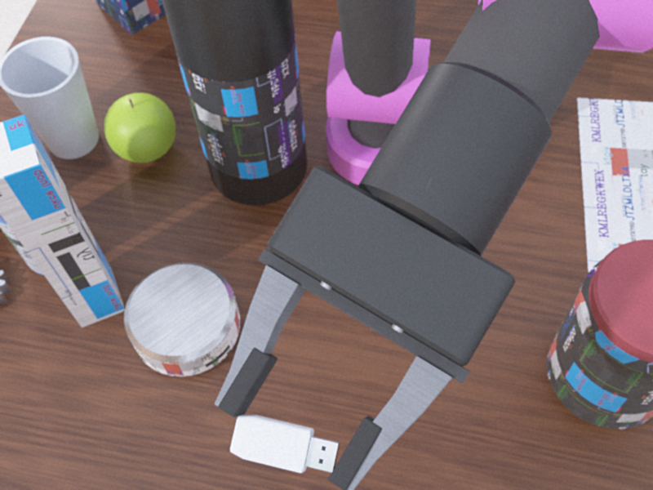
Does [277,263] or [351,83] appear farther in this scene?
[351,83]

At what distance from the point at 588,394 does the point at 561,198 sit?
20.1 centimetres

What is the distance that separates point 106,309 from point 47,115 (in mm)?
173

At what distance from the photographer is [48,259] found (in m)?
0.541

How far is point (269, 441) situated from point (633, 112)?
0.539 meters

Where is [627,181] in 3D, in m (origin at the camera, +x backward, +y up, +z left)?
(-0.682, 0.055, -0.261)

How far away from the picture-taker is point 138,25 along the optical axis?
793 millimetres

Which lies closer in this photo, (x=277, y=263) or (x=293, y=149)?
(x=277, y=263)

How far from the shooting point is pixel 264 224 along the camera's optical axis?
0.673m

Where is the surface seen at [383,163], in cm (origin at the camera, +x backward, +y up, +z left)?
(-32.3, 3.3, -2.3)

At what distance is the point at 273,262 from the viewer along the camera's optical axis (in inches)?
13.19

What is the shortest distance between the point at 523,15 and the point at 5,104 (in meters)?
0.585

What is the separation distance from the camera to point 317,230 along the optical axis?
32.1cm

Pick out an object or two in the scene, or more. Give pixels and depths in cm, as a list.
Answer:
- cup (56, 106): 64.9 cm
- can (182, 318): 59.1 cm

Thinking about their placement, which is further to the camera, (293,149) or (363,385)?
(293,149)

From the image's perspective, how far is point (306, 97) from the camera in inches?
29.34

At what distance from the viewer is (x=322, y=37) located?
78.5 centimetres

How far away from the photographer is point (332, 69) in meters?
0.602
